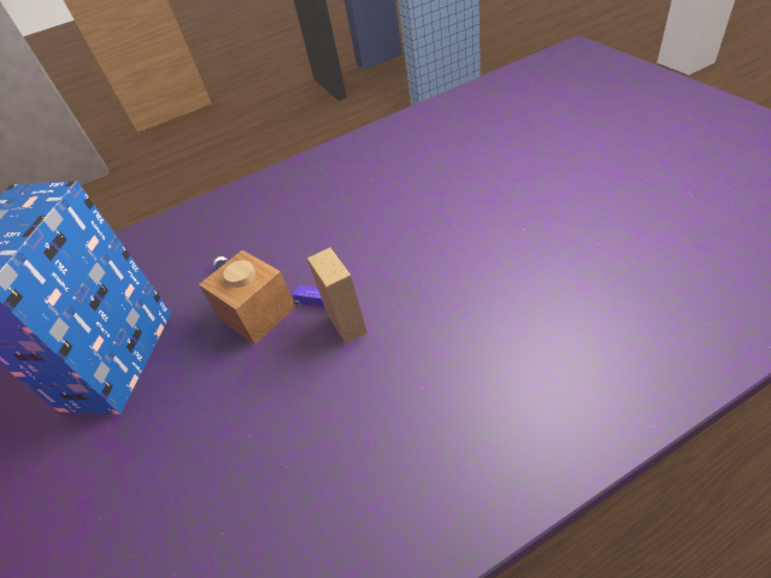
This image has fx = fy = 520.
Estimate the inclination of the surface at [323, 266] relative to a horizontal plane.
About 1 degree.
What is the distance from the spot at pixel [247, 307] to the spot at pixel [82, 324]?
About 16 cm.
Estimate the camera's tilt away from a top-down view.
About 43 degrees.
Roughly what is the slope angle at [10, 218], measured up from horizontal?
About 0 degrees.
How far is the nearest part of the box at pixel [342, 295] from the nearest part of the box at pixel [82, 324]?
About 21 cm.
